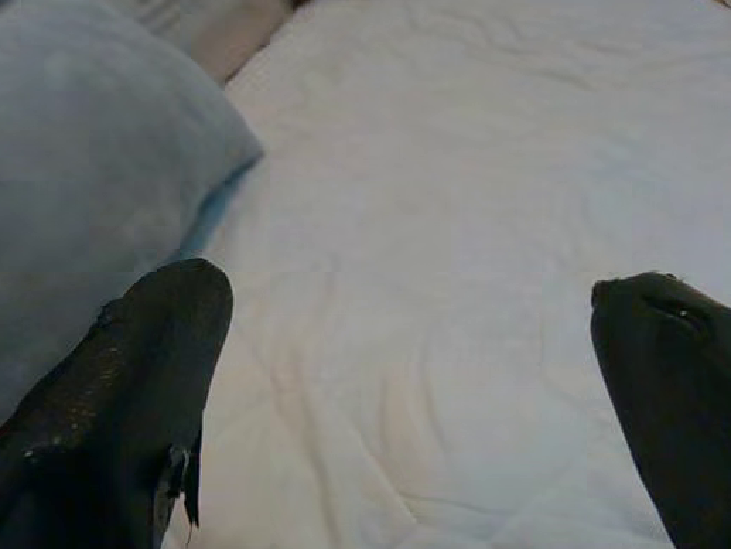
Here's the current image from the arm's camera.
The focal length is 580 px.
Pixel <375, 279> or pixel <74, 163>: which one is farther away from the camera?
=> Pixel <375, 279>
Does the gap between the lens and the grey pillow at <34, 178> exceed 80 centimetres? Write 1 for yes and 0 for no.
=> 0
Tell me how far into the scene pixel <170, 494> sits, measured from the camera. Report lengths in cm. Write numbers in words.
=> Eight centimetres
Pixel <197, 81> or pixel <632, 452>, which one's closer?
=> Pixel <632, 452>
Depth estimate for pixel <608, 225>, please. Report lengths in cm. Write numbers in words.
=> Forty-six centimetres
